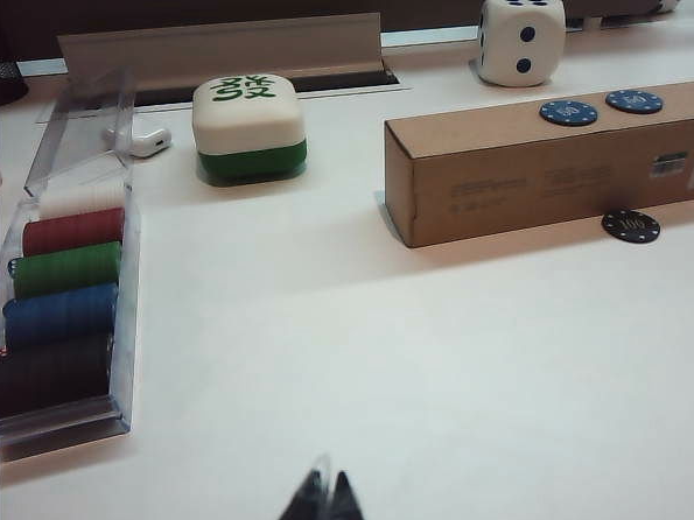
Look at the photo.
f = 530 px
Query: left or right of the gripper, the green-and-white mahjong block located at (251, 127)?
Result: left
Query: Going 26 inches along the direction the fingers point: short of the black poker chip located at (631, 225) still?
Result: no
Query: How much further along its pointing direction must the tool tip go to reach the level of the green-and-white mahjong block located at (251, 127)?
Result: 34.9 centimetres
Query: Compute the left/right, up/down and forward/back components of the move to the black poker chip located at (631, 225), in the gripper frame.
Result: 18.7 centimetres right / 6.9 centimetres down / 28.8 centimetres forward
